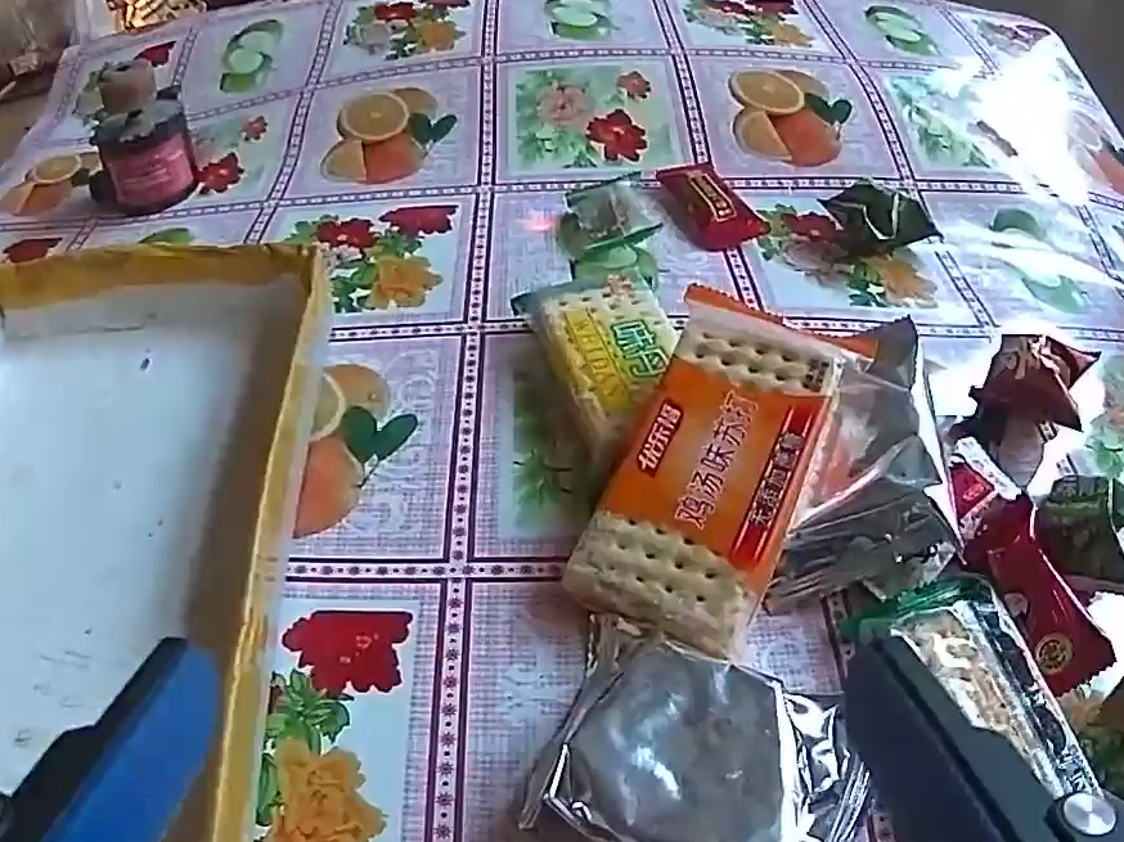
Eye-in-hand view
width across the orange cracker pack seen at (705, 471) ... 5.6 centimetres
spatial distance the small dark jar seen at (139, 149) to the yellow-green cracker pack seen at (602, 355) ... 30.0 centimetres
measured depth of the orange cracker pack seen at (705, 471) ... 23.6 centimetres
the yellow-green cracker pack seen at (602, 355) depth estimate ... 29.1 centimetres
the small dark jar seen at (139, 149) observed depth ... 39.3 centimetres
